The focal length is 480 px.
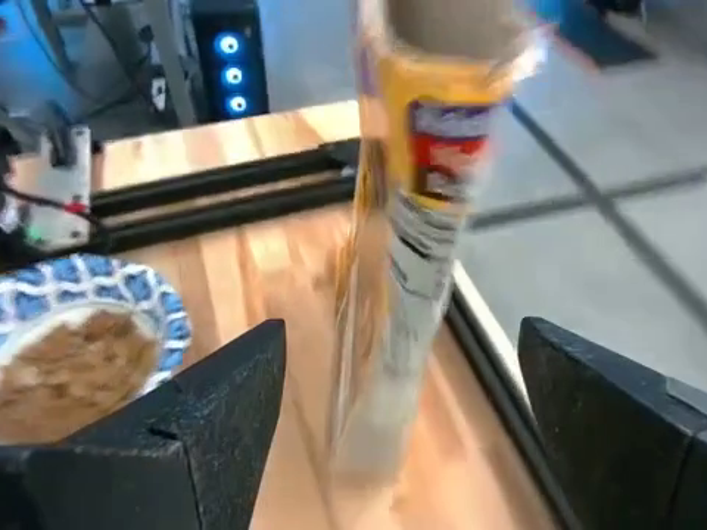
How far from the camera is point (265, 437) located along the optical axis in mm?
92

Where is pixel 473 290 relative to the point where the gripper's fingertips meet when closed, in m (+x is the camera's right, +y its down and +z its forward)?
(0.087, 0.004, 0.290)

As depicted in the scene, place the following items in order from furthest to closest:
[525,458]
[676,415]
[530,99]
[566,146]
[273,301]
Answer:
1. [530,99]
2. [566,146]
3. [273,301]
4. [525,458]
5. [676,415]

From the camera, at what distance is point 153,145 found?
0.53m

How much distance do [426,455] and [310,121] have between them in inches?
15.66

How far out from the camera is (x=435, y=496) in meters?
0.31

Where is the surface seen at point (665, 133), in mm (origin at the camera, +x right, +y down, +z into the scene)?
(1363, -577, 2044)

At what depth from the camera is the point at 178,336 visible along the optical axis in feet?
1.10

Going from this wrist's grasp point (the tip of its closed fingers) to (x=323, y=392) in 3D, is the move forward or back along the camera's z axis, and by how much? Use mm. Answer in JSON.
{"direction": "forward", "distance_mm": 243}

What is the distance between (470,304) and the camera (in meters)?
0.38

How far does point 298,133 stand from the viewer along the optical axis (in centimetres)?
55.0

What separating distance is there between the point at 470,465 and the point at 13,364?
331 mm

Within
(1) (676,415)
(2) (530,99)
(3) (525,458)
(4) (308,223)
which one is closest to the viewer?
(1) (676,415)

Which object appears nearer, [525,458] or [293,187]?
[525,458]

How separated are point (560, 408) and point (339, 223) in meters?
0.39

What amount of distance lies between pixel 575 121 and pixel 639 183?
42.9cm

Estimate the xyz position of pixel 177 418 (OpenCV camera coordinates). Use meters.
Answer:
(-0.023, 0.021, 0.065)

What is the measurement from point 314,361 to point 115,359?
144 mm

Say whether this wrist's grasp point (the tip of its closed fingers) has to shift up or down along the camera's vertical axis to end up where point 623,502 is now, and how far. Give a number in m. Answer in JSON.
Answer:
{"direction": "down", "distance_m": 0.018}

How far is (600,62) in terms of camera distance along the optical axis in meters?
2.43

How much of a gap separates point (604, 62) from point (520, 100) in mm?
662

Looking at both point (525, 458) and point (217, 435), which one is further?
point (525, 458)

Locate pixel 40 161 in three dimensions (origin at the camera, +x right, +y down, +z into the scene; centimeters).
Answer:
(-31.1, -10.3, 48.1)

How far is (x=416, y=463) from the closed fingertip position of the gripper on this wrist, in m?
0.24

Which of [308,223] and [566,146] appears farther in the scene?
[566,146]

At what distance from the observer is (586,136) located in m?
2.02

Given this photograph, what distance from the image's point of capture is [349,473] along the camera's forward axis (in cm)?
30.9
